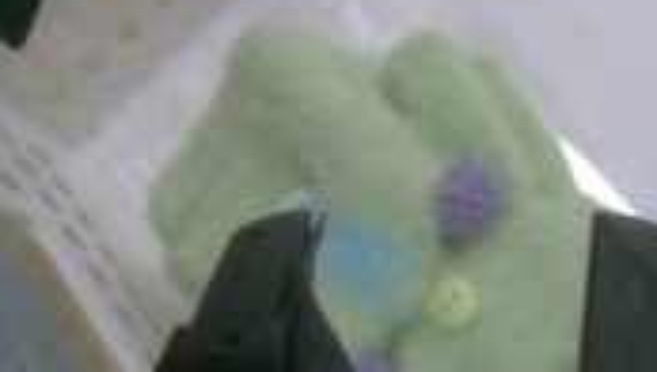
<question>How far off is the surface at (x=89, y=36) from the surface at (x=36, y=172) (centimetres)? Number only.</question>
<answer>4.8</answer>
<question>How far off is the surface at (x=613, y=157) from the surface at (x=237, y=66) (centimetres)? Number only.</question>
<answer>10.3</answer>
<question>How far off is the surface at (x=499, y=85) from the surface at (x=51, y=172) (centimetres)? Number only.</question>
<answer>13.5</answer>
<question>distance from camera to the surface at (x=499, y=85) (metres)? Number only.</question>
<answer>0.218</answer>
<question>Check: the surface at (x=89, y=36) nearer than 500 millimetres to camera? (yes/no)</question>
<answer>yes</answer>
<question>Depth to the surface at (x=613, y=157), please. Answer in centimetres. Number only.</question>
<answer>22.0</answer>
